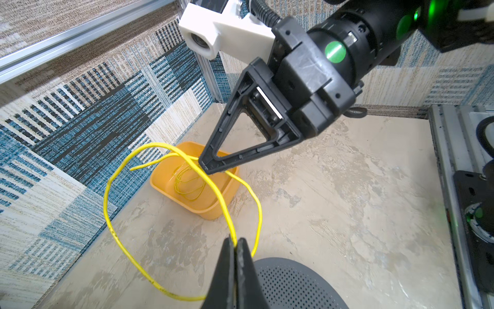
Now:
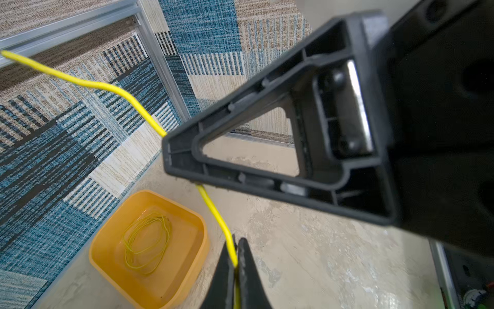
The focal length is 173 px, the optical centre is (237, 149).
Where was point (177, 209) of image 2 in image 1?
hidden
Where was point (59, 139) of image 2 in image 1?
[126, 99]
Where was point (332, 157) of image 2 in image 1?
moved
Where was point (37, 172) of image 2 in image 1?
[113, 122]
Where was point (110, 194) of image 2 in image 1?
[158, 150]
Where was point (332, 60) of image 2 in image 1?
moved
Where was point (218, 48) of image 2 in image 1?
hidden
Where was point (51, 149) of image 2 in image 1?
[121, 106]
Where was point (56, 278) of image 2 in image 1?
[125, 204]
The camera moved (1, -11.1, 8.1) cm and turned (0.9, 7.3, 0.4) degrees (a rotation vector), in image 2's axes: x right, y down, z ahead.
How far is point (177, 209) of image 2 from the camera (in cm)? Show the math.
Match in image 1: hidden, so can't triangulate
Depth ≈ 40.4 cm
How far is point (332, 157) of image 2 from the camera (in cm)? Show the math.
Match in image 1: it moved, so can't triangulate
Depth ≈ 6.0 cm
